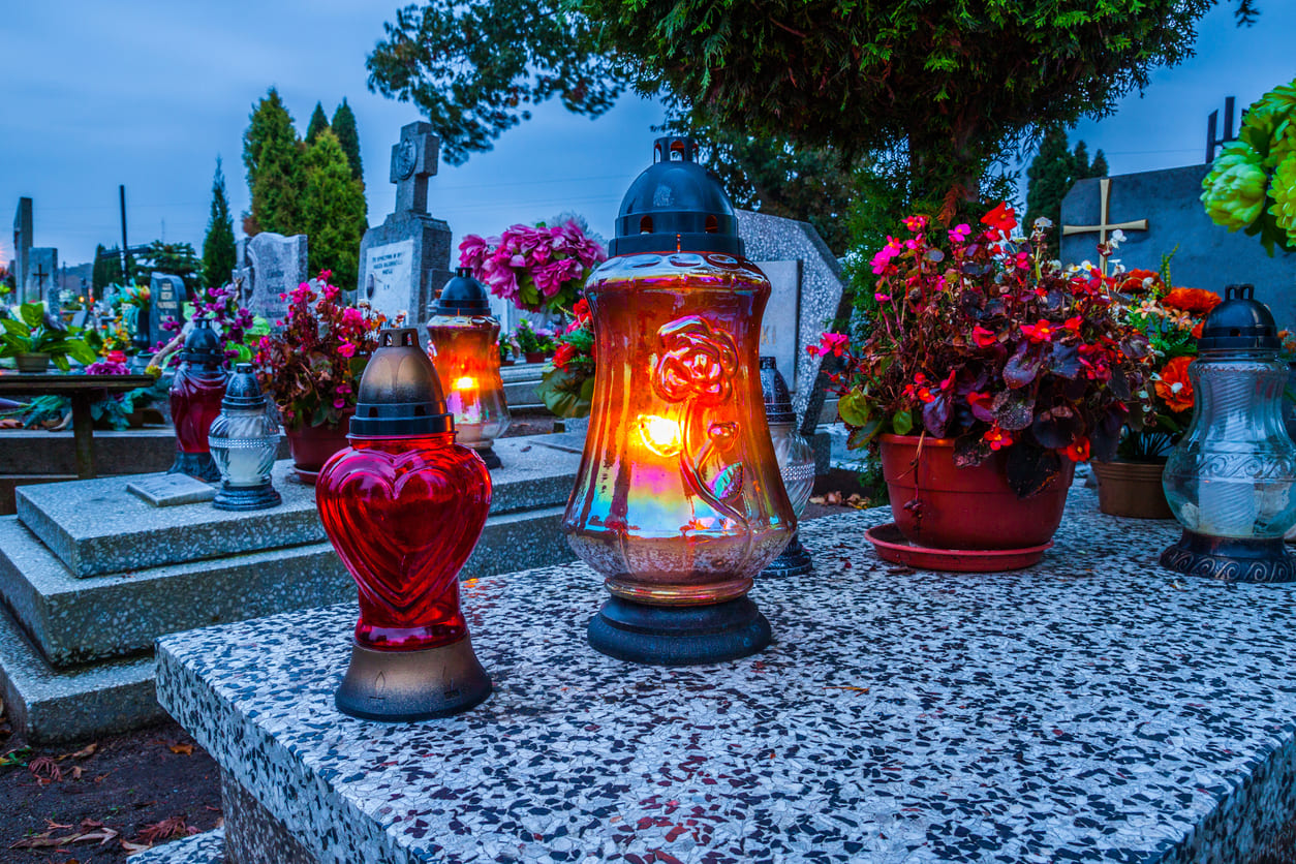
Query: How wide does the black plastic lantern lid located at column 675, row 208 measure (inches)? Leave out the unit.
Result: 2.8
Query: How wide does the red heart-shaped lantern located at column 404, row 537 measure (inches)? Leave out the unit.
Result: 3.1
Query: What's the span of the terracotta flower pot located at column 967, row 497 along its longest direction (inches)? Leave out the unit.
Result: 6.0
Query: Measure longest side of the grave candle lantern located at column 679, row 429. I need it in inches. Leave out the unit.
Result: 12.9
Query: How much length does the red heart-shaped lantern located at column 404, row 537 have (inches)? Leave out the unit.
Result: 8.4
Query: camera to the pot saucer located at column 949, row 557 distance pls
I need it in inches. Leave out the unit.
Result: 35.1
